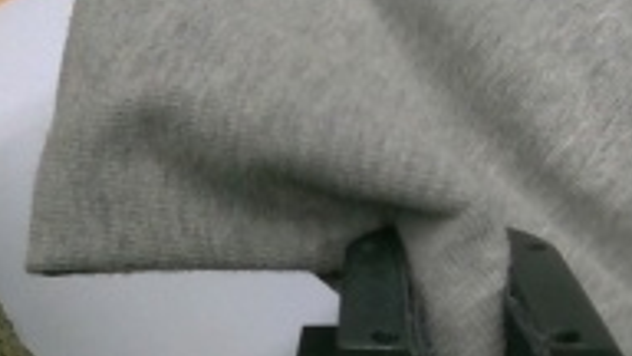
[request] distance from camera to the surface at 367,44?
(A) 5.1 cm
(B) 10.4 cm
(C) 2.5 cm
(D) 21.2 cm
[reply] (B) 10.4 cm
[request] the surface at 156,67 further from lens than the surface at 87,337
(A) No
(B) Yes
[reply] (A) No
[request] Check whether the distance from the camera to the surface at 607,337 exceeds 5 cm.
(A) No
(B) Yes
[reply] (B) Yes
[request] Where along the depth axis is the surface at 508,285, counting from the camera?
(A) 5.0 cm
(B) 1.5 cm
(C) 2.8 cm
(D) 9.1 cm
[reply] (D) 9.1 cm
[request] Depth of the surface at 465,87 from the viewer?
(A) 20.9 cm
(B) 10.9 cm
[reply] (B) 10.9 cm
